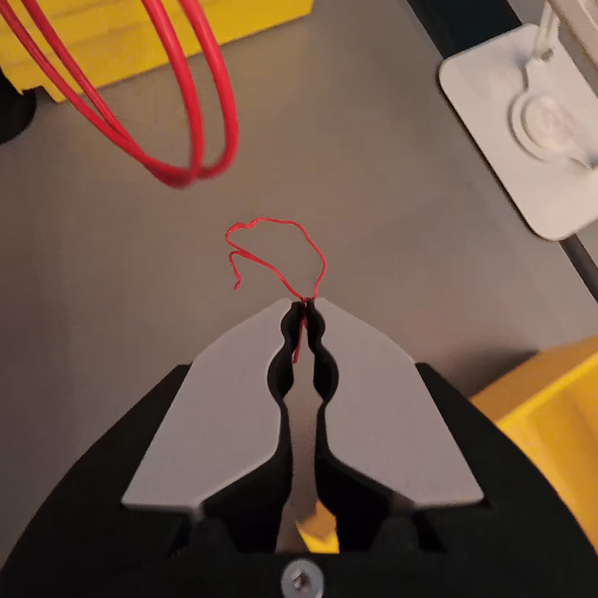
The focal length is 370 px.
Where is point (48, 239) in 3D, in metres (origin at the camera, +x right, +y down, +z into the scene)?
(-0.211, -0.049, 0.323)

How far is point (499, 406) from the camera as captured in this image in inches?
10.21

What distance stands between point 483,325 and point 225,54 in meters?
0.37

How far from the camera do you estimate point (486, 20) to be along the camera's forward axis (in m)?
0.44

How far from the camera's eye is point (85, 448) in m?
0.29

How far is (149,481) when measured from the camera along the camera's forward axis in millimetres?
66

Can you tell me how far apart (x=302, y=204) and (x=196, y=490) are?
0.32 m

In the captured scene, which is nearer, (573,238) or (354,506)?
(354,506)

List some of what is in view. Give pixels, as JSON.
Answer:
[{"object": "thin red twist tie", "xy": [277, 247]}]

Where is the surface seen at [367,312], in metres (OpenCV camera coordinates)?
(0.065, 0.014, 0.343)

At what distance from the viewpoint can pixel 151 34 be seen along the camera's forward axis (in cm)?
33.3

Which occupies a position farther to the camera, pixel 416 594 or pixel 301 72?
pixel 301 72

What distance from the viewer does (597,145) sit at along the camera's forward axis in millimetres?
410

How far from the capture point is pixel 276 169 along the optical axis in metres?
0.36

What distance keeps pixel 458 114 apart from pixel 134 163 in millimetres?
329

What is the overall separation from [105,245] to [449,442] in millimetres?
330

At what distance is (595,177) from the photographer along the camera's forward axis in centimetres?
40.4

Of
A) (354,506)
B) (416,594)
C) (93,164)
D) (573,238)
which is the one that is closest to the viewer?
(416,594)
